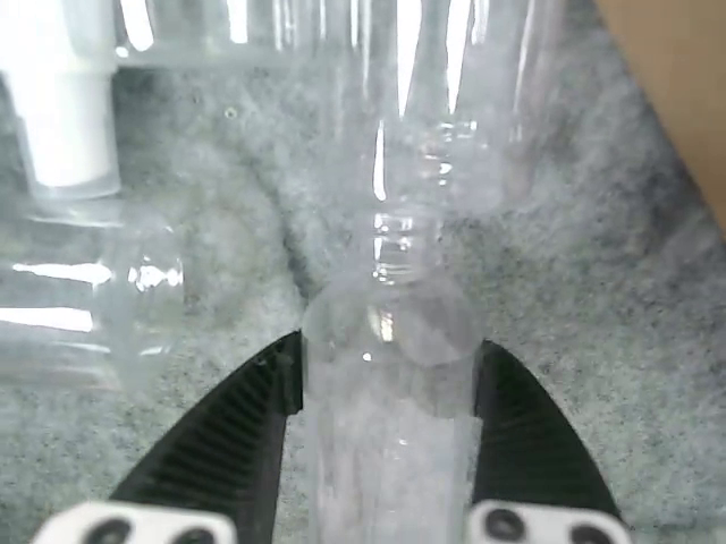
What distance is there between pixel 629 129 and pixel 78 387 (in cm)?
16.7

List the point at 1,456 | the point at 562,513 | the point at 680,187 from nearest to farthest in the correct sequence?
the point at 562,513, the point at 680,187, the point at 1,456

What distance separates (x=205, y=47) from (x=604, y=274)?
114mm

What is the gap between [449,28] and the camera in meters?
0.104

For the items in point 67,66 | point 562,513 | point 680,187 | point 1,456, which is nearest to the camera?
point 562,513

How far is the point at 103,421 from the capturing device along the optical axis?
0.522 ft

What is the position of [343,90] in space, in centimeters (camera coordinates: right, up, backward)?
(-0.7, 4.1, -11.5)

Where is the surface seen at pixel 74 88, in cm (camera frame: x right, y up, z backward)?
(-5.9, 3.6, -10.1)

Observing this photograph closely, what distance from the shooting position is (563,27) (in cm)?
11.3

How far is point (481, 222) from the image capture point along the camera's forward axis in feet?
0.432

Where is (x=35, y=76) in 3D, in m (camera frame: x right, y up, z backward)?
(-0.066, 0.038, -0.099)

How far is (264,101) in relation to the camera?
120mm

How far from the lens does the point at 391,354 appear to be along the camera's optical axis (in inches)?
4.92

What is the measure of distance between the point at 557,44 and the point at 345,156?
0.176 feet

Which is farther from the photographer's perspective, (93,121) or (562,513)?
(93,121)

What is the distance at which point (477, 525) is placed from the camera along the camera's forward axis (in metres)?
0.074

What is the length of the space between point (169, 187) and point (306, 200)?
0.034 m

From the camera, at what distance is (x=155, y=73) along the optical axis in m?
0.117

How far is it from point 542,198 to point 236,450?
0.092 meters

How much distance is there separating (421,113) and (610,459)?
0.126 m

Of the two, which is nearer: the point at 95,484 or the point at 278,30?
the point at 278,30

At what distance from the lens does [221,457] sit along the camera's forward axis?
0.301ft

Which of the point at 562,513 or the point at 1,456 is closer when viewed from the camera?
the point at 562,513
